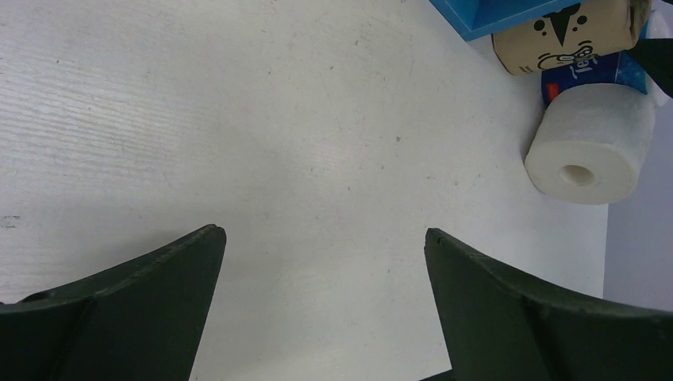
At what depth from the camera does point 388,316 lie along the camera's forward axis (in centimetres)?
29.9

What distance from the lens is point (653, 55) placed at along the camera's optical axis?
34.3 centimetres

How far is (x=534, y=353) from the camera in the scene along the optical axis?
67 mm

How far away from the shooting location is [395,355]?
30.6 cm

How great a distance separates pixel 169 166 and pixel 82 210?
0.153 ft

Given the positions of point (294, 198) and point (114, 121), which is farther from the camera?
point (294, 198)

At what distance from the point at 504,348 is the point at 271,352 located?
0.622 ft

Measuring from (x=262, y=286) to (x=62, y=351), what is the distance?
0.168m

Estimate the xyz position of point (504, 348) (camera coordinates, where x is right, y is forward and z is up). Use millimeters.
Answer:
(39, 78, -36)

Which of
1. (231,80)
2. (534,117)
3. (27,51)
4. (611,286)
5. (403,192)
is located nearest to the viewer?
(27,51)

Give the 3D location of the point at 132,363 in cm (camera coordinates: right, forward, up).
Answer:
(-5.0, 8.4, -4.2)

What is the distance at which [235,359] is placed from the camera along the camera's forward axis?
0.716ft

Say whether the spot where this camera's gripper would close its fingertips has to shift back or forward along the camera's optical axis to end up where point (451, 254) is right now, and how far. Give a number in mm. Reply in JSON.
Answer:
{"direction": "back", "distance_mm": 35}

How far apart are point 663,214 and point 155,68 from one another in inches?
31.27

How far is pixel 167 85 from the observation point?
19.0 centimetres

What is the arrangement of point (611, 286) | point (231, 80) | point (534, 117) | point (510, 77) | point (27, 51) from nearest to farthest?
point (27, 51)
point (231, 80)
point (510, 77)
point (534, 117)
point (611, 286)

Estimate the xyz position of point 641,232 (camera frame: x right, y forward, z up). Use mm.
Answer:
(556, 615, -68)

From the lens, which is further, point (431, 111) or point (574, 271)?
point (574, 271)

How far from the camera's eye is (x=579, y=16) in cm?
31.8

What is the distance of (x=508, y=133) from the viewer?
41.1cm

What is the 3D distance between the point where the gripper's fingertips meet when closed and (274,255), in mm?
94

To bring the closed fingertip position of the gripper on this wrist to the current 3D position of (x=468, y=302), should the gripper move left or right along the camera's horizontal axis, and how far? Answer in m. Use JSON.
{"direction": "right", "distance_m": 0.044}

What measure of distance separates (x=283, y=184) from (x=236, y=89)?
0.068 metres

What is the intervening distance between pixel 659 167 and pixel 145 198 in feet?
2.627

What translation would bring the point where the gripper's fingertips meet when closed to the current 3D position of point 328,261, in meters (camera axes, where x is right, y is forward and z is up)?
(0.000, 0.110, -0.033)

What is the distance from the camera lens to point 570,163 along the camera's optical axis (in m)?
0.392
